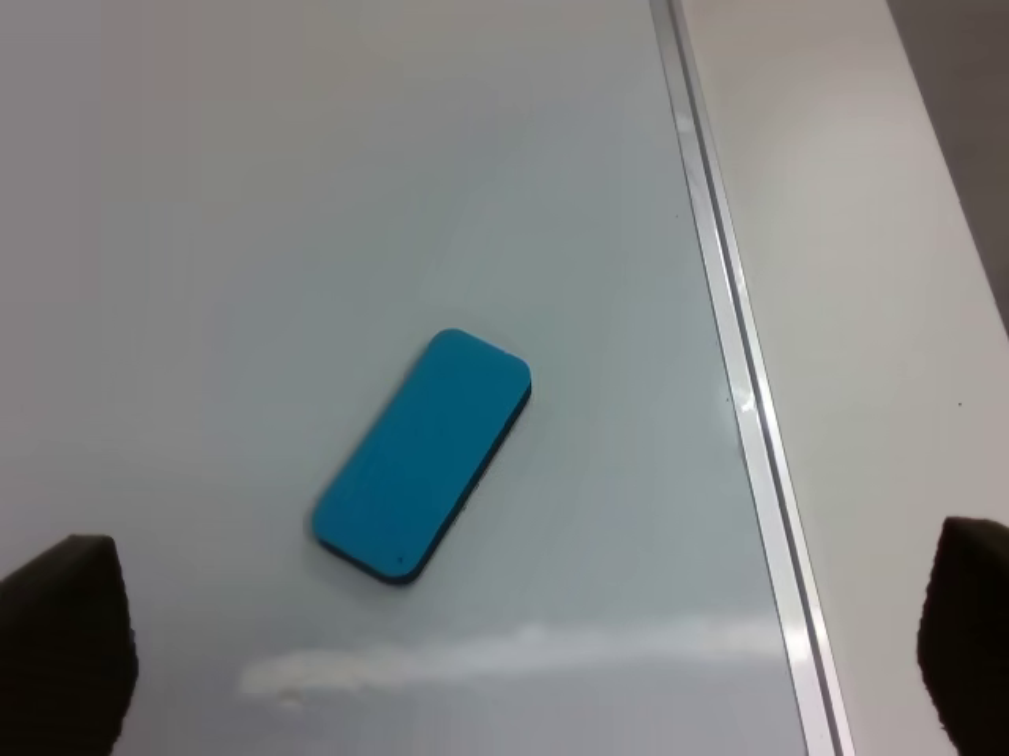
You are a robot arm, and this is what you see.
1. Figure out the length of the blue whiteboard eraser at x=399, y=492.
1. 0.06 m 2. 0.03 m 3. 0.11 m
3
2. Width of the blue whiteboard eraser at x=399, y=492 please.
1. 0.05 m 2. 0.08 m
1
